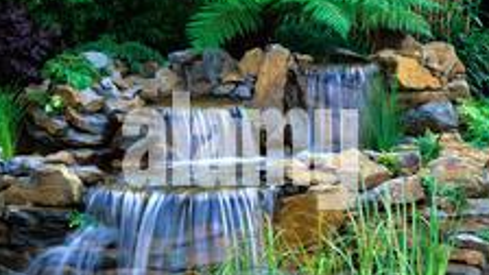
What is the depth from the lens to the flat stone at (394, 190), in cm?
565.2
